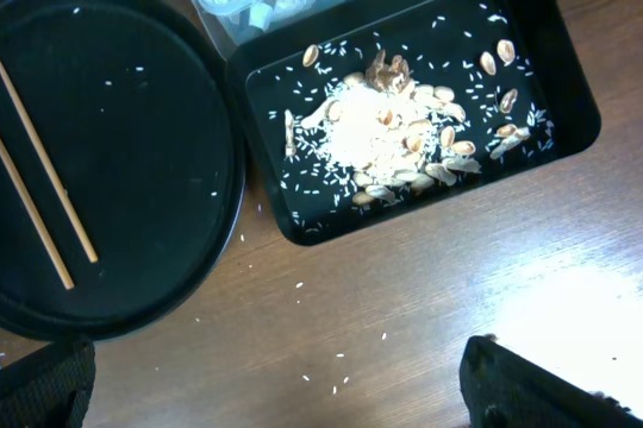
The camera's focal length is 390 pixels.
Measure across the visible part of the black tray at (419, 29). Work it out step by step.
True size ≈ 27.2 cm
Edge pixels: (253, 151), (570, 39)
Size in pixels = √((570 − 253)² + (151 − 39)²) = 336 px
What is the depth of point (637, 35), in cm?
33.5
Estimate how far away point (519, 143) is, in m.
0.343
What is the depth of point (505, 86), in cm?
34.5
